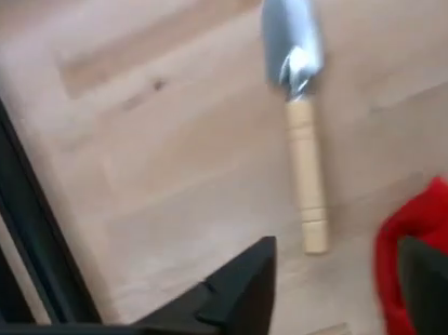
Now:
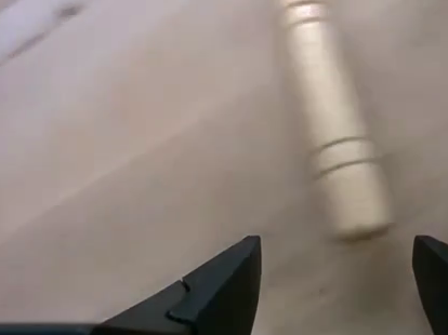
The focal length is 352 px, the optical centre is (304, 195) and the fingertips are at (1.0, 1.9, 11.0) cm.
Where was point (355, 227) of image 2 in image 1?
[312, 252]
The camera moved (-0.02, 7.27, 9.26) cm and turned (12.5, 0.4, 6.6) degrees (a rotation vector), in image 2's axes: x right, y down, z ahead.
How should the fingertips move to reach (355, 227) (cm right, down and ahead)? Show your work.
Same point in image 1: (312, 252)
Lens distortion: small
With the camera's turn undone = (312, 252) rotated by (-12.5, -0.4, -6.6) degrees = (321, 334)
Shift in y = 334 - 227 = 107 px
Pixels from centre = 334 - 195 = 139 px
Depth = (focal length * move down - pixels from centre * move ahead) / shift = (352 * 7.27 - 139 * 9.26) / 107 = (2559.04 - 1287.14) / 107 = 1271.9 / 107 = 11.9 cm
Right of the camera = (x - centre x) * depth / focal length = (355 - 304) * 11.9 / 352 = 1.7 cm
Down from the camera = (y - centre y) * depth / focal length = (227 - 195) * 11.9 / 352 = 1.1 cm
From the fingertips = (right, down, depth) - fingertips = (1.7, 1.1, 11.9) - (1.0, 1.9, 11.0) = (0.7, -0.8, 0.9) cm
Would the fingertips close on that exact spot? maybe
